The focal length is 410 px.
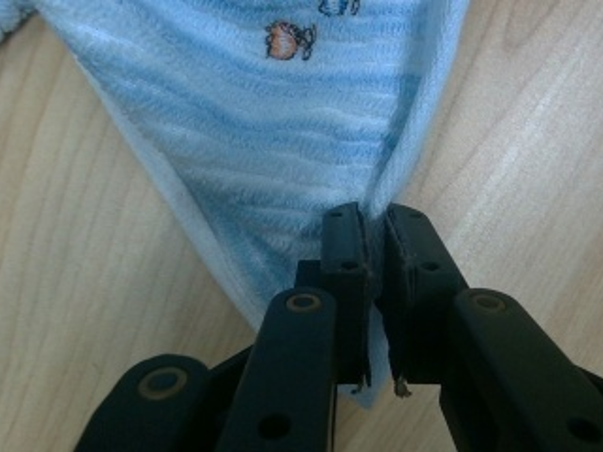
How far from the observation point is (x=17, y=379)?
0.132 m

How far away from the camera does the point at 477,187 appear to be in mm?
114

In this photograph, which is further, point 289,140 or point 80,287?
point 80,287

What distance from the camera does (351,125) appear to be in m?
0.097

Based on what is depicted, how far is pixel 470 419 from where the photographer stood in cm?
6.5

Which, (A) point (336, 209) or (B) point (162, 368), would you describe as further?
(A) point (336, 209)

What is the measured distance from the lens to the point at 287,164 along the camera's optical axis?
0.324 ft

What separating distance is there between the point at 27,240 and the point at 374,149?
105mm

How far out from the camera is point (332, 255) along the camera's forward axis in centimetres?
8.4

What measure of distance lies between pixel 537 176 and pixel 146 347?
12.6 cm

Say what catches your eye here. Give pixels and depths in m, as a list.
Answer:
- towel (264, 113): 0.096 m

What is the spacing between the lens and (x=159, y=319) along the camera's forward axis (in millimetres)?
124

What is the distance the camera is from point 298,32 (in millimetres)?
92

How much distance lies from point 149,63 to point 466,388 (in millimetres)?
93

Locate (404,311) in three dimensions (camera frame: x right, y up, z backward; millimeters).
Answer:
(20, -17, -78)

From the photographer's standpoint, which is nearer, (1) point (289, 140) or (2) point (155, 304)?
(1) point (289, 140)

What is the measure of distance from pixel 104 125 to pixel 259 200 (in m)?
0.055

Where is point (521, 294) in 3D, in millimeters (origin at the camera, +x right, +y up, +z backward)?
(65, -20, -115)
